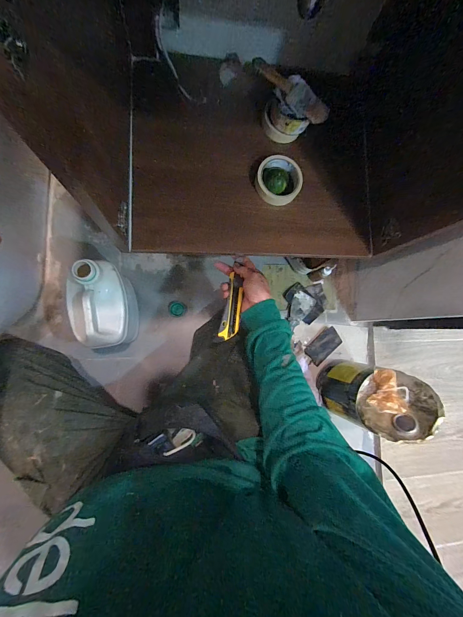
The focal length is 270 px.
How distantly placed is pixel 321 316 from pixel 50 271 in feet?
2.614

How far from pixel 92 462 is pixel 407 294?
75.0 centimetres

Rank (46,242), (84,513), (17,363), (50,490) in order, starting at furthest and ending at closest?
(46,242) > (17,363) > (50,490) > (84,513)

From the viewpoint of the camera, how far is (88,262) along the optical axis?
526 mm

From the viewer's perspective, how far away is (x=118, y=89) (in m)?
0.492

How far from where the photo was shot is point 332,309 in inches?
33.72

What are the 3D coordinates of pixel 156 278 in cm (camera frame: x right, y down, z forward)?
(-21.4, -8.5, 77.4)

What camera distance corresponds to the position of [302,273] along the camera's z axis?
82.1cm

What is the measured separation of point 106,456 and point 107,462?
0.011 m

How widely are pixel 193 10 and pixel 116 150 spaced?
11.82 inches

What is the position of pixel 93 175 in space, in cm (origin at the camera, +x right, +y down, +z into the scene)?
(-24.8, -24.1, 48.7)

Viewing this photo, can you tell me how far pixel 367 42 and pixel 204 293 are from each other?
0.607 metres

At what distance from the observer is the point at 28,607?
22.3 centimetres

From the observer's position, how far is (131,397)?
0.728 m

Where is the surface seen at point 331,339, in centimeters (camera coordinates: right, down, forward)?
(30.4, 9.6, 82.7)

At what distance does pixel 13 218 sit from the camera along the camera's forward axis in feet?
1.836

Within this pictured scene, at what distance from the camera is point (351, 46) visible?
1.584ft

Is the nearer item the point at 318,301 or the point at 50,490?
the point at 50,490

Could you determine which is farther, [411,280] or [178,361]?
[178,361]

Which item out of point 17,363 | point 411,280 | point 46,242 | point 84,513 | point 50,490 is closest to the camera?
point 84,513

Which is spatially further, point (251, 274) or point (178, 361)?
point (178, 361)

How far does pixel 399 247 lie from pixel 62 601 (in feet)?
2.680

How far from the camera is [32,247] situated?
0.660 meters
